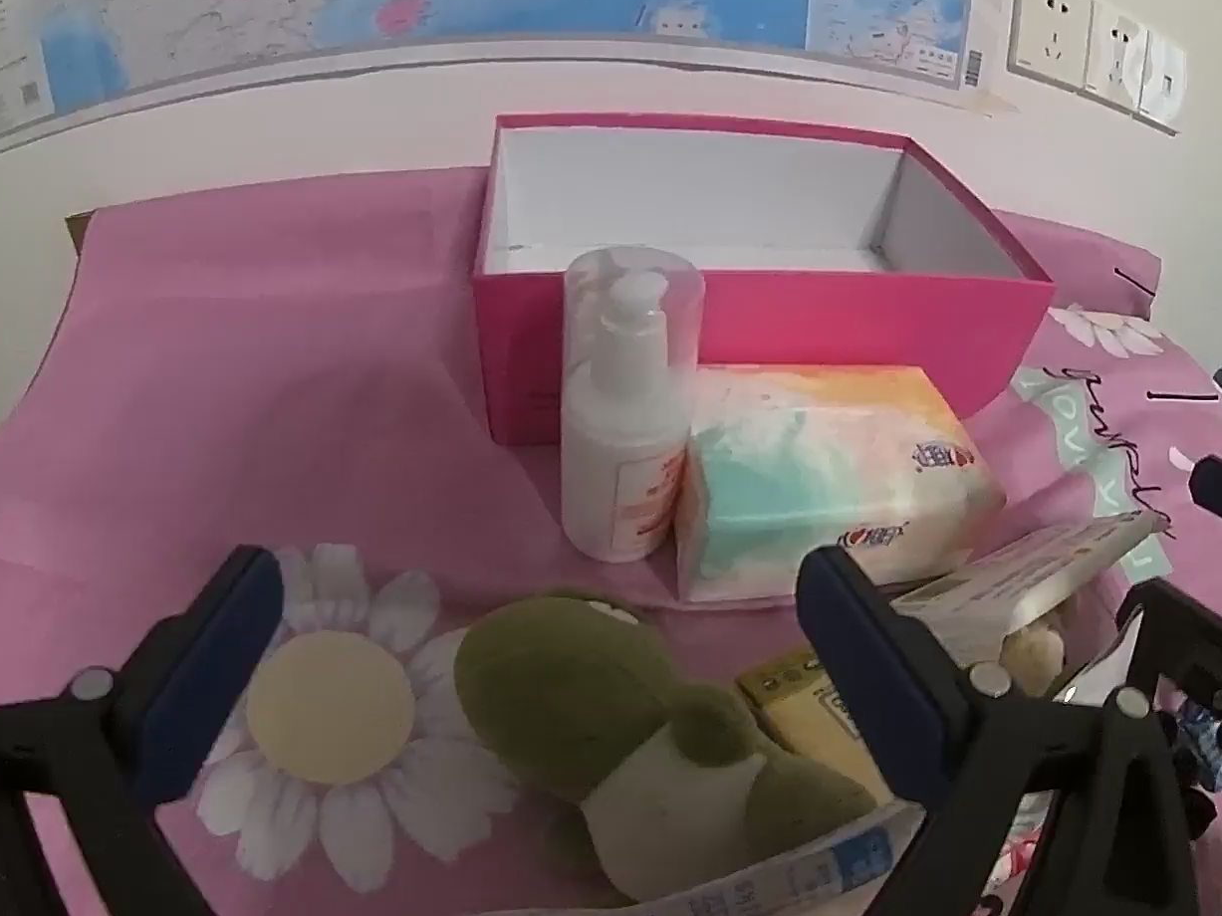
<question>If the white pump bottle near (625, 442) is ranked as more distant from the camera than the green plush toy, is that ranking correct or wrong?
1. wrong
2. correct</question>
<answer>2</answer>
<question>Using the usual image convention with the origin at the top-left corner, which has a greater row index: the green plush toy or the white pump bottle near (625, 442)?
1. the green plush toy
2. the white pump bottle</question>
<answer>1</answer>
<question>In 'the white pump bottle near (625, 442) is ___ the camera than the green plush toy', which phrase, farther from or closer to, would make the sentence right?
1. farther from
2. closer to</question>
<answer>1</answer>
